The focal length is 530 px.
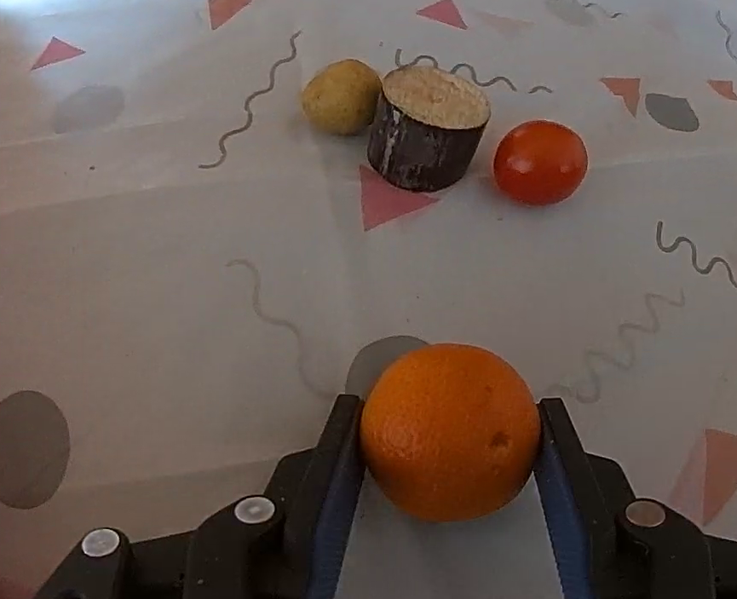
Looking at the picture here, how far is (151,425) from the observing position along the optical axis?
0.119 metres

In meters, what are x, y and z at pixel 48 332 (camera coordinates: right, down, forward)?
(-0.090, 0.010, 0.127)

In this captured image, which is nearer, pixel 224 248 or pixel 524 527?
pixel 524 527

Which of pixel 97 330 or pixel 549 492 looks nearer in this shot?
pixel 549 492

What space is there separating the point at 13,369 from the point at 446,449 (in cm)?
11.6

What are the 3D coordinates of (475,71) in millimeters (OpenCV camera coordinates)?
(43, -96, 203)

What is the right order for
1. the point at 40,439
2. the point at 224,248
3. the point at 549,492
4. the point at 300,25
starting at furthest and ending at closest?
the point at 300,25 → the point at 224,248 → the point at 40,439 → the point at 549,492

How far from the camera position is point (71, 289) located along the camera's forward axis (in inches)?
5.29

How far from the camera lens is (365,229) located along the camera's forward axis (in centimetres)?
15.5

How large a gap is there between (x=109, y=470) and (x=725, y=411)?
17.3 cm

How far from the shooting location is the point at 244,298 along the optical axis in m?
0.140

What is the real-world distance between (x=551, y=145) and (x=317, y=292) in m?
0.085

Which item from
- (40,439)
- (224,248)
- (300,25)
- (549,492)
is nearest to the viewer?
(549,492)

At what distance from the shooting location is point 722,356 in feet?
0.465

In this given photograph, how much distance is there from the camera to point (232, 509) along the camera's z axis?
0.079 meters

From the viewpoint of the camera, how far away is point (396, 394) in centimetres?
10.3

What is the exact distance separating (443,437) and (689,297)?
0.114m

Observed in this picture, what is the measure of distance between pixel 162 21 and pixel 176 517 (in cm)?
20.3

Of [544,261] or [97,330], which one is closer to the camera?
[97,330]

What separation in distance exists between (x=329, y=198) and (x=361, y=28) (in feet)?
0.336

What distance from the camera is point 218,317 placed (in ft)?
0.445

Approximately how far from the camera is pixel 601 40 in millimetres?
231

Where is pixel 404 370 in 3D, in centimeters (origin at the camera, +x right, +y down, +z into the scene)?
(0.7, 1.4, 10.6)
